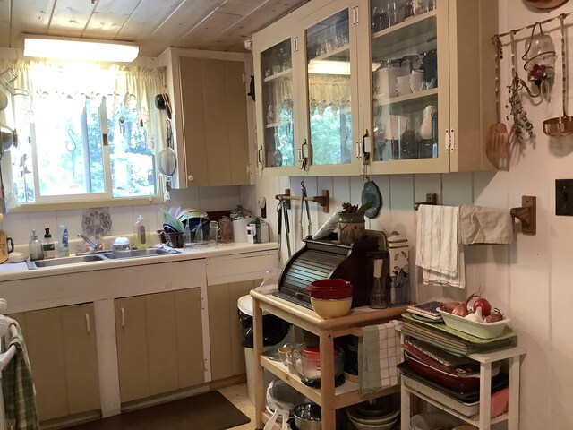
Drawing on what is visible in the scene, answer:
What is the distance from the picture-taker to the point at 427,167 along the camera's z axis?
73.0 inches

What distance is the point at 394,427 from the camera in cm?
227

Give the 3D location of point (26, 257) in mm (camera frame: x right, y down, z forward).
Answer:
(-1622, 265, 3209)

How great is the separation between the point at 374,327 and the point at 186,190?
2.14 meters

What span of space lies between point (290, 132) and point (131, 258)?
123 centimetres

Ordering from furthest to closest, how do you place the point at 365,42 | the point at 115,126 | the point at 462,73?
the point at 115,126
the point at 365,42
the point at 462,73

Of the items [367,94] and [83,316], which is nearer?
[367,94]

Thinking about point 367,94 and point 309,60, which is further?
point 309,60

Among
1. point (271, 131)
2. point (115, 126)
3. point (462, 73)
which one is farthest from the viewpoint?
point (115, 126)

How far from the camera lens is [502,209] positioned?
1.79 m

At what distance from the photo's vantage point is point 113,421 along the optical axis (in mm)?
2969

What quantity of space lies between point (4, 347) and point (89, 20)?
1846 millimetres

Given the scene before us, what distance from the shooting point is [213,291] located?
10.7 feet

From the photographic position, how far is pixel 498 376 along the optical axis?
1843 mm

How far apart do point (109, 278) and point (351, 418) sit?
5.15ft

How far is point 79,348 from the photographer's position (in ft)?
9.56

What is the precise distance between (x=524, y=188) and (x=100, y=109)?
2.78 meters

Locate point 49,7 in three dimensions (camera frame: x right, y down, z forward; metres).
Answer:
(-1.20, -1.05, 2.60)

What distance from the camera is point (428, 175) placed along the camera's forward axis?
2.17 m

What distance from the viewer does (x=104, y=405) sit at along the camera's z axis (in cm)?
301

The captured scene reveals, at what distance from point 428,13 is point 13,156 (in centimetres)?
265

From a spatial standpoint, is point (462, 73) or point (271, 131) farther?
point (271, 131)

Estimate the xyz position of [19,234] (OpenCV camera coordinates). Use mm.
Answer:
(-1702, 123, 3277)
